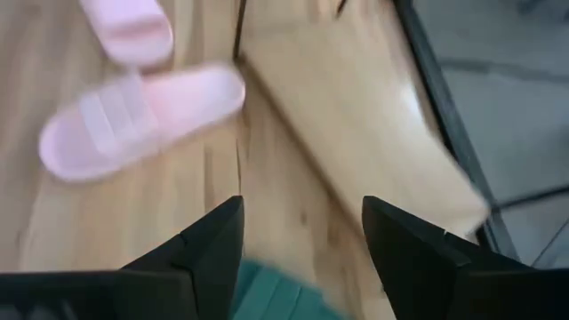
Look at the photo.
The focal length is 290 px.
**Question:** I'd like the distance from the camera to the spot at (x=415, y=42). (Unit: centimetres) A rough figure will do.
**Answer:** about 58 cm

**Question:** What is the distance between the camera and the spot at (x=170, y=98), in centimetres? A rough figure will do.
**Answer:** about 37 cm

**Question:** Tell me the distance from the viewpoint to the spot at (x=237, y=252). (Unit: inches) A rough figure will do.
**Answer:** about 4 in

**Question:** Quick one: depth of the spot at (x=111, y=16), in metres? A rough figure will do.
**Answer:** about 0.37 m

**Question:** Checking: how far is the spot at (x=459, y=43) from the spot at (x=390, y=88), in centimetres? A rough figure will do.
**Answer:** about 211 cm

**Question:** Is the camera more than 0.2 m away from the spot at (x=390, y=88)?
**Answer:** yes

